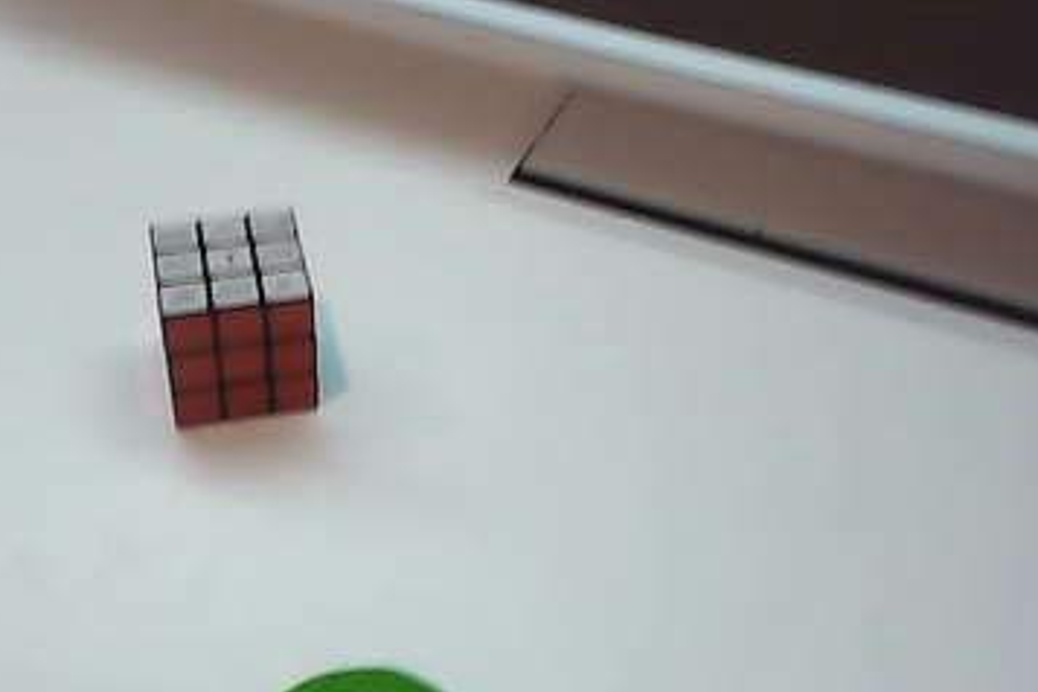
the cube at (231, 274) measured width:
2.2 inches
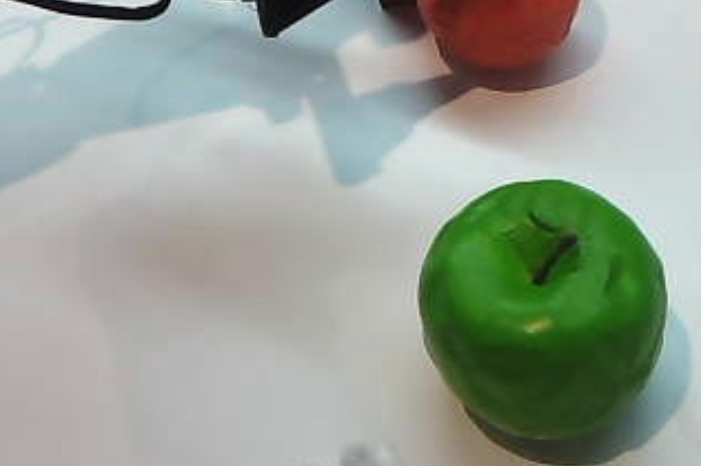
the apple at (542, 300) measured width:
3.1 inches
